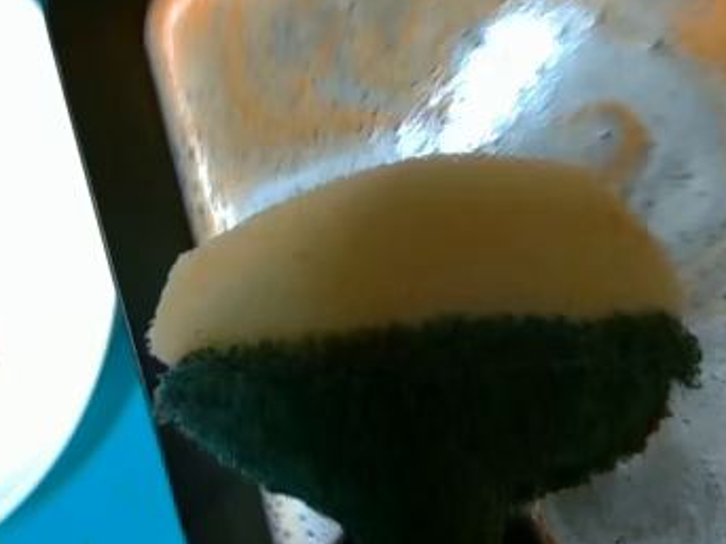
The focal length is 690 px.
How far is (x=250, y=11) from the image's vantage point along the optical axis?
17.9cm

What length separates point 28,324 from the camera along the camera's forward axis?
7.93 inches

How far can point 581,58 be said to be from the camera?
0.165 meters

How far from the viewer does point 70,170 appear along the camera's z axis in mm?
195

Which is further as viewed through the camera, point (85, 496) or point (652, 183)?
point (85, 496)

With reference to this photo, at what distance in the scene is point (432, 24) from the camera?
0.561ft

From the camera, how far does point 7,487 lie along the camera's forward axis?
0.679ft

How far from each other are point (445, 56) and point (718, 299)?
9.2 centimetres

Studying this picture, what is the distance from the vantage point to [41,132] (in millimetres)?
195

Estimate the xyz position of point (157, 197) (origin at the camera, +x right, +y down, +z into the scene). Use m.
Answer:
(-0.050, -0.019, 0.176)

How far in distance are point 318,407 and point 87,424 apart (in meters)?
0.158

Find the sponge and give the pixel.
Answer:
(424,299)

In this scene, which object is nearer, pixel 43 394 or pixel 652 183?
pixel 652 183

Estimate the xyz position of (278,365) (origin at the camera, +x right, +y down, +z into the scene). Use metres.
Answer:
(-0.007, 0.008, 0.063)

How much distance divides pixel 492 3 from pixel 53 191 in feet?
0.420

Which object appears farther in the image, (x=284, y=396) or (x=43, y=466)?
(x=43, y=466)

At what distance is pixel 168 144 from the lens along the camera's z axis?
183 millimetres

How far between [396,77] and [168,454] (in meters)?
0.105
